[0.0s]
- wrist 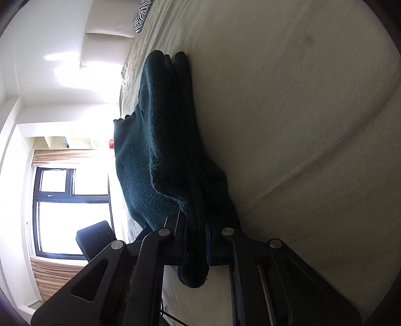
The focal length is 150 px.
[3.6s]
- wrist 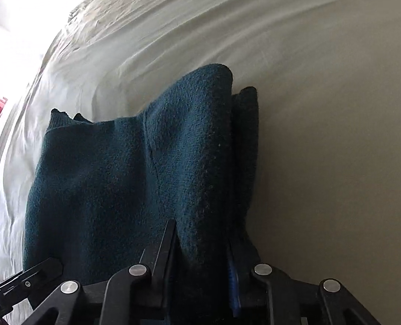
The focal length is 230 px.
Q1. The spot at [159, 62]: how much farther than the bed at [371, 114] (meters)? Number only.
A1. 0.18

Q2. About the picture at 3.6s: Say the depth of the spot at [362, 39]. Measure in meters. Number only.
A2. 0.19

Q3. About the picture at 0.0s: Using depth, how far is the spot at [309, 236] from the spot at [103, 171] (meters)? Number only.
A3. 2.82

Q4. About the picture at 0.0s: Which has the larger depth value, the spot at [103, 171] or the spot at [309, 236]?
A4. spot at [103, 171]

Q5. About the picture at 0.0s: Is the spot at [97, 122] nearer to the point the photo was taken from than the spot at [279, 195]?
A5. No

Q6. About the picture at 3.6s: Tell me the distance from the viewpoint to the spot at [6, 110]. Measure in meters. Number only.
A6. 1.43

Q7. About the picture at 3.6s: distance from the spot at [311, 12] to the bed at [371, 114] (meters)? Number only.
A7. 0.18

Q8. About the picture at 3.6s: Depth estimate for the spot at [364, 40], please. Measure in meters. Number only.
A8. 0.19

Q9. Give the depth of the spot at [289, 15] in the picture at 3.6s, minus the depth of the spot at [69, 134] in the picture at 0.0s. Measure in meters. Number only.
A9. -1.47

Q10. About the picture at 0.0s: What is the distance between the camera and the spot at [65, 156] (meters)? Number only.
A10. 1.88

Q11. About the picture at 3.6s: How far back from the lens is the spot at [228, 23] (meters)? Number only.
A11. 0.31

